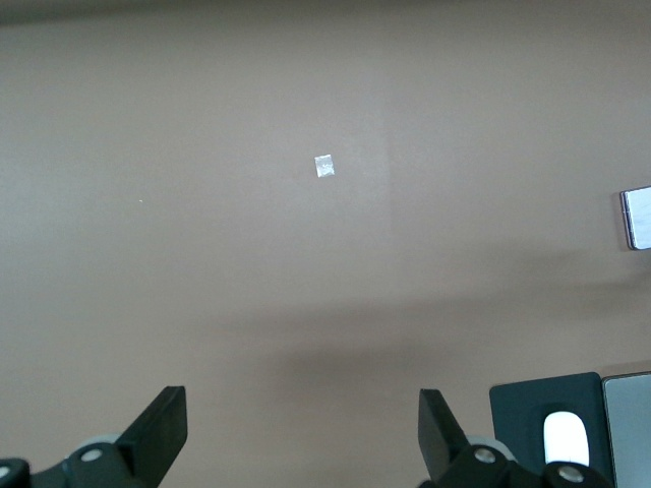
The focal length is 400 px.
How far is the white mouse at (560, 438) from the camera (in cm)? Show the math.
Real size: about 6.1 cm
Edge pixels: (543, 438), (587, 438)
Size in pixels = 587 - 543 = 44 px
Distance = focal length * real size / size in pixels = 400 * 6.1 / 44 = 55.5 cm
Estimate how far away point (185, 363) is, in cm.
60.1
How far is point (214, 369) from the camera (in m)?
0.599
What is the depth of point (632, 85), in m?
0.543
